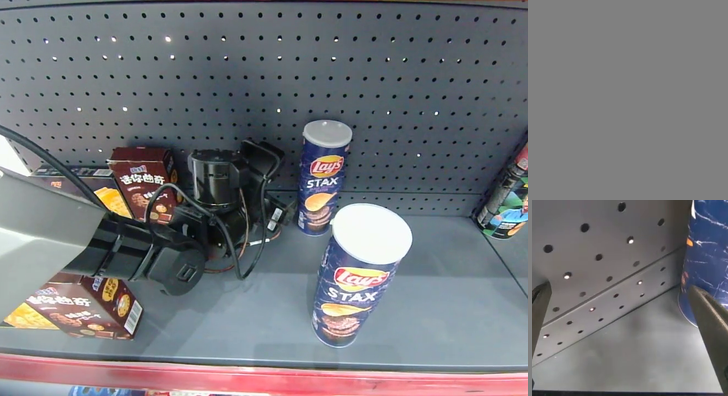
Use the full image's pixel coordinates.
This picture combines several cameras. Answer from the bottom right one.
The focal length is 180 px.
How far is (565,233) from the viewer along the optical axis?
9.2 cm

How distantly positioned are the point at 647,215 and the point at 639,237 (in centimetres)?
1.4

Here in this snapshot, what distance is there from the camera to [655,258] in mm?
152

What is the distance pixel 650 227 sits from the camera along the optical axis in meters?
0.123

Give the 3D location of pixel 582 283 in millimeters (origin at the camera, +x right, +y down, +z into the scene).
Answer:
(-34, -10, 127)

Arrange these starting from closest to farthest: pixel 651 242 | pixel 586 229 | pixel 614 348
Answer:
pixel 586 229, pixel 651 242, pixel 614 348

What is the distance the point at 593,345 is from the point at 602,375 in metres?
0.030

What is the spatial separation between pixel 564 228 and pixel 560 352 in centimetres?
13.5

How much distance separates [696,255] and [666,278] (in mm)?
58

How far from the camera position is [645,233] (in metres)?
0.124

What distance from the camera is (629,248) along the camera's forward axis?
12.7 centimetres

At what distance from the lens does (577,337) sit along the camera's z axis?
0.178 meters

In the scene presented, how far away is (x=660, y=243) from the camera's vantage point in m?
0.141

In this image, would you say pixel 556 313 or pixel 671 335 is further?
pixel 671 335

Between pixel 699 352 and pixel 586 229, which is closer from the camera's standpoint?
pixel 586 229

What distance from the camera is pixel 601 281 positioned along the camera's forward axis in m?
0.136

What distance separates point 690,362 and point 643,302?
72 millimetres

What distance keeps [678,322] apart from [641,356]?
50 mm

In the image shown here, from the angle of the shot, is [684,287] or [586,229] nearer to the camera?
[586,229]

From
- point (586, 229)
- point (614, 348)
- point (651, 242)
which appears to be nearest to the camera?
point (586, 229)

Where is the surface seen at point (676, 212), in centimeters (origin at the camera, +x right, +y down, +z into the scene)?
(3.1, -5.7, 12.7)

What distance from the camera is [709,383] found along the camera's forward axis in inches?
6.13

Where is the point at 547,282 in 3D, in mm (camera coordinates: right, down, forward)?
(-52, -10, 108)
